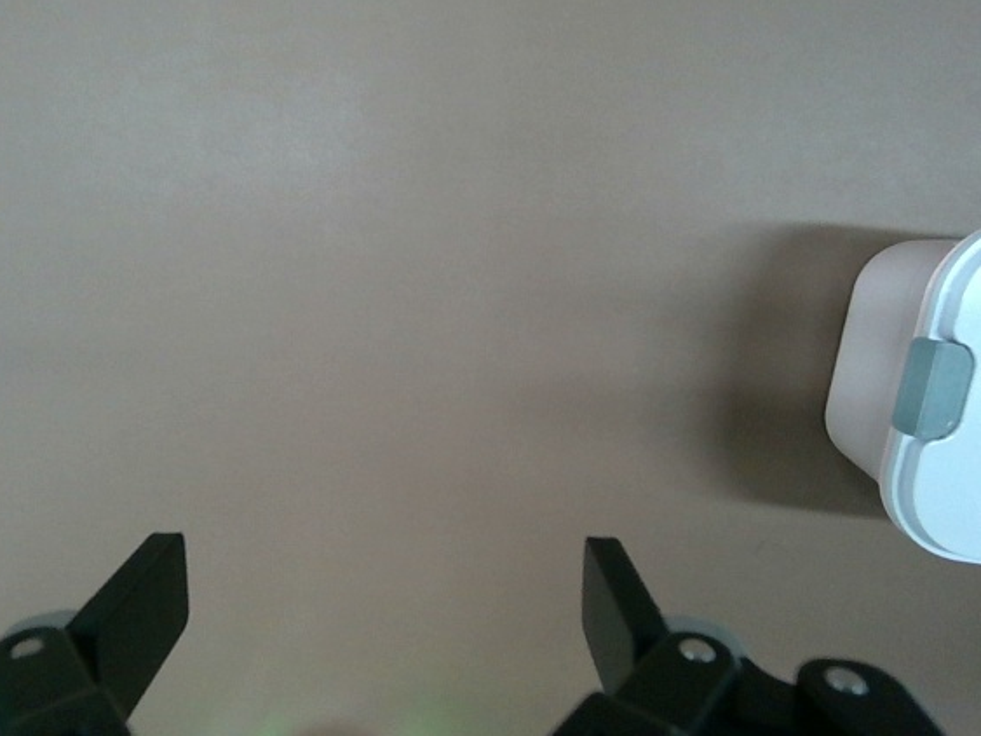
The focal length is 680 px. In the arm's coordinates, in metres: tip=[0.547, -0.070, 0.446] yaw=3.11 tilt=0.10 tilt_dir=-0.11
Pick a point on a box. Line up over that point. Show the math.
Box: pixel (922, 405)
Spot straight below the gripper: (465, 354)
Gap right in the picture ~ 0.302 m
Gap up in the picture ~ -0.018 m
Picture right, in the arm's axes = (cos(yaw), sin(yaw)) = (cos(3.11), sin(3.11)) = (-1.000, 0.032)
Picture up, in the arm's axes = (-sin(yaw), cos(yaw)) = (-0.032, -1.000)
Move = gap right * picture right + gap up * picture up = 0.302 * (-1.000, 0.032) + (-0.018) * (-0.032, -1.000) = (-0.301, 0.028) m
Goal = tip + move = (0.547, -0.070) + (-0.301, 0.028) = (0.246, -0.042) m
Length of the move = sqrt((-0.301)**2 + 0.028**2) = 0.302 m
Lined up before moving (within 0.02 m)? 0.302 >= 0.02, so no
